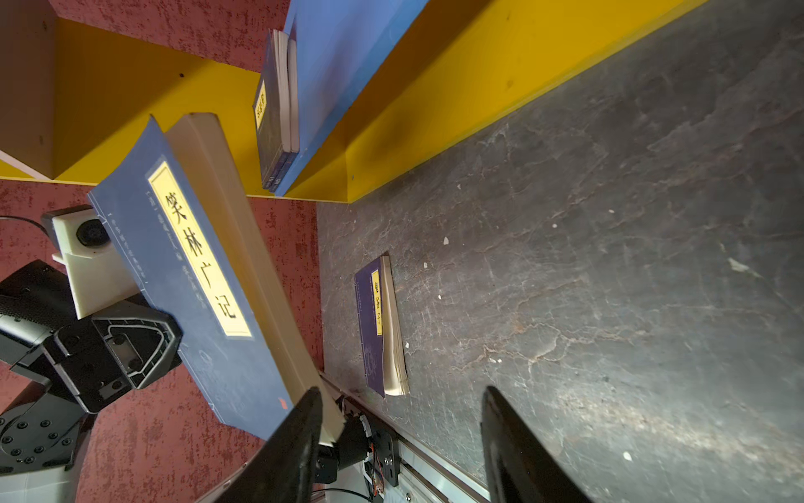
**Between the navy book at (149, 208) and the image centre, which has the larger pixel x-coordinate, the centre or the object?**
the centre

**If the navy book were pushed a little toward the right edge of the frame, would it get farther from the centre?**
no

